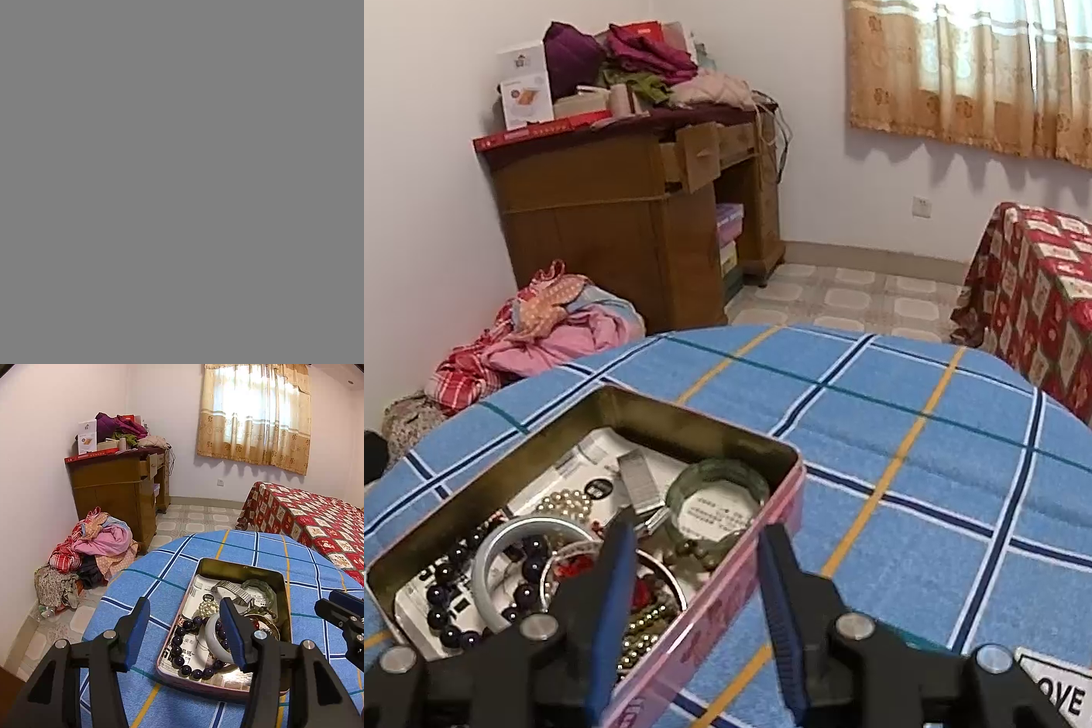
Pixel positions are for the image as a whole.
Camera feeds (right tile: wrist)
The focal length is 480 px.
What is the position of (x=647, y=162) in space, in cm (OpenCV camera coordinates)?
(-18.7, -50.3, 108.9)

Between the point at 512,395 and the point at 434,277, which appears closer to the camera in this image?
the point at 512,395

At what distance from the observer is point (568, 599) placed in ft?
0.267

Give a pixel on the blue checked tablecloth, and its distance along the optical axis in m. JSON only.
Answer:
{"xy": [936, 525], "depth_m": 0.236}

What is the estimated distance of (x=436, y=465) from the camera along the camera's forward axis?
0.944ft

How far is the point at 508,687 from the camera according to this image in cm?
5.4

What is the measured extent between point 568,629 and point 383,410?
126.1 cm

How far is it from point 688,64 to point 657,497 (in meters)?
1.618

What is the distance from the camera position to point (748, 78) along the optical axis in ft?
6.246

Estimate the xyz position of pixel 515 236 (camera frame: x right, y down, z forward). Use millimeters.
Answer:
(-644, -409, 1328)

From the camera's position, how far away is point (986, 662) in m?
0.060

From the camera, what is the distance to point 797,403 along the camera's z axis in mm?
333

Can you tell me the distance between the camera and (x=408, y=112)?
0.902 metres

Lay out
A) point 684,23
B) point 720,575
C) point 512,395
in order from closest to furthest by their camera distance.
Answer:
1. point 720,575
2. point 512,395
3. point 684,23

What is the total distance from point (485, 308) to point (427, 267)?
0.852ft

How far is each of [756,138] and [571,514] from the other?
5.964 feet

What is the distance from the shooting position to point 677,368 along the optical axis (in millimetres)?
381

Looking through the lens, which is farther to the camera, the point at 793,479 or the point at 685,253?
the point at 685,253
